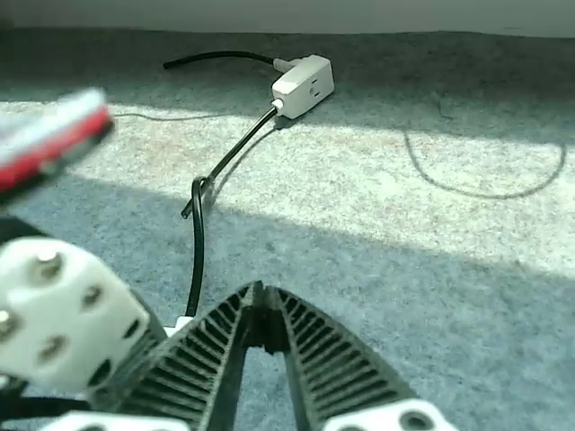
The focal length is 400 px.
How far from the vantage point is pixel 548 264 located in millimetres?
209

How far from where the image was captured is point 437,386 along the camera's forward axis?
0.181 meters

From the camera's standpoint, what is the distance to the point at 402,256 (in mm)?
224

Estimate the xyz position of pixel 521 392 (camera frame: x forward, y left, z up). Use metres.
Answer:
(0.174, -0.096, -0.076)

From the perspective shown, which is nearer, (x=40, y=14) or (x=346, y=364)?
(x=346, y=364)

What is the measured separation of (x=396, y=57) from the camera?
1.137ft

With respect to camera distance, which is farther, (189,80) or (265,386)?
(189,80)

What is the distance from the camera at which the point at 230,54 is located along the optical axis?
39.1 centimetres

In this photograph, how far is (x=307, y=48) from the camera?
381mm

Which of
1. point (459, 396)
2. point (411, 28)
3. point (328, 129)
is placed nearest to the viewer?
point (459, 396)

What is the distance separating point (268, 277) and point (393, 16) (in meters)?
0.269

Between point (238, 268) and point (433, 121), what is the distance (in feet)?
0.565

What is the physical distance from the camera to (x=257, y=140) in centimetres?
30.7

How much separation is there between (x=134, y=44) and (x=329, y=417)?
464 mm

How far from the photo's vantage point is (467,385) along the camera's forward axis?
17.9cm

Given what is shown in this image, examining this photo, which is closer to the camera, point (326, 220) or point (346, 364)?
point (346, 364)

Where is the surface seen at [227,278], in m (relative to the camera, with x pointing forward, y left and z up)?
(0.232, 0.041, -0.036)

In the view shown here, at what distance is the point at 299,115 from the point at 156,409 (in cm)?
26.3

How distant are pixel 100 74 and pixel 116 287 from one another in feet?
1.305

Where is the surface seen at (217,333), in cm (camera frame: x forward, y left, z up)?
(10.2, 2.0, -3.0)

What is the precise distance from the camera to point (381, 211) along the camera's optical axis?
9.70 inches

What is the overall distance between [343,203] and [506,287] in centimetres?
10.1

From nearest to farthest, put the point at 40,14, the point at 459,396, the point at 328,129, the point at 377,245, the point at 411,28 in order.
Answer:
the point at 459,396
the point at 377,245
the point at 328,129
the point at 411,28
the point at 40,14
